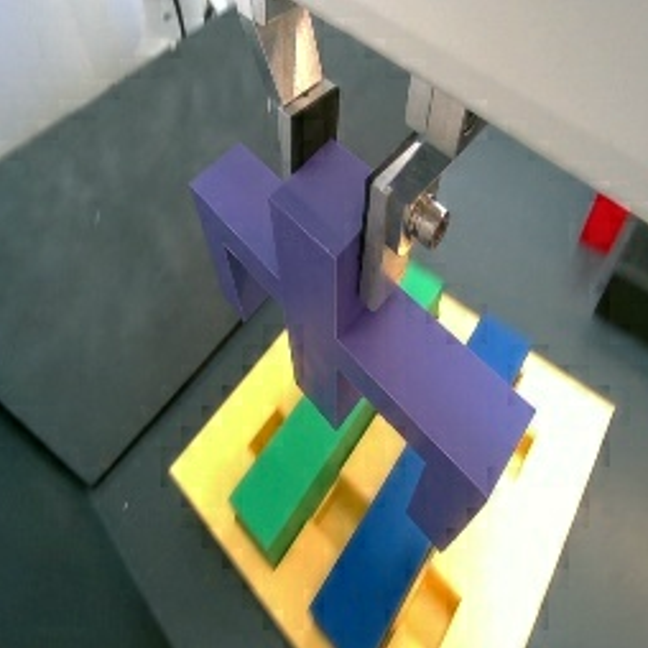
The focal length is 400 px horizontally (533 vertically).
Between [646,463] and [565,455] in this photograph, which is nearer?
[565,455]

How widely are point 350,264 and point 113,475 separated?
0.318m

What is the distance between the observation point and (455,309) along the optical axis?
1.122 ft

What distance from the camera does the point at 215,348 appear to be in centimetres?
41.1

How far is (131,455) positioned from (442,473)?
0.313 metres

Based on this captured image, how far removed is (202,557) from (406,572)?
172 mm

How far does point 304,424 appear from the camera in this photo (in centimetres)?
27.1

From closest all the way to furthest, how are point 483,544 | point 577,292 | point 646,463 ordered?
1. point 483,544
2. point 646,463
3. point 577,292

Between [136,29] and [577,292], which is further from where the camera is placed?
[136,29]

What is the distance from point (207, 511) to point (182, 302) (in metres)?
0.169

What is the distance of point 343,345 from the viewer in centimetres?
15.5

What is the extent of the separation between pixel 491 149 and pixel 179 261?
1.357 ft

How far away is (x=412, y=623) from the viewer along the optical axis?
10.03 inches

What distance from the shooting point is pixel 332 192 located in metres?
0.138

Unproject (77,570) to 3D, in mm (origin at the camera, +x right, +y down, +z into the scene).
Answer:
(-167, 125, 264)

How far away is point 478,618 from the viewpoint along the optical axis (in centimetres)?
23.2

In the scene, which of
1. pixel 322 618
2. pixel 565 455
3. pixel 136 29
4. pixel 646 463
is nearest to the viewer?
pixel 322 618

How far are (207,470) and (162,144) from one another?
0.242m

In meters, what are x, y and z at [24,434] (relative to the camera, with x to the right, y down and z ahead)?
(-0.254, 0.071, 0.330)

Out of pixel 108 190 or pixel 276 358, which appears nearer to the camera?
pixel 276 358

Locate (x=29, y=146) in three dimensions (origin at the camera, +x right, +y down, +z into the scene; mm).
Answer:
(-248, -112, 329)

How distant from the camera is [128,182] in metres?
0.366

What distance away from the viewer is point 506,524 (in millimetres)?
256
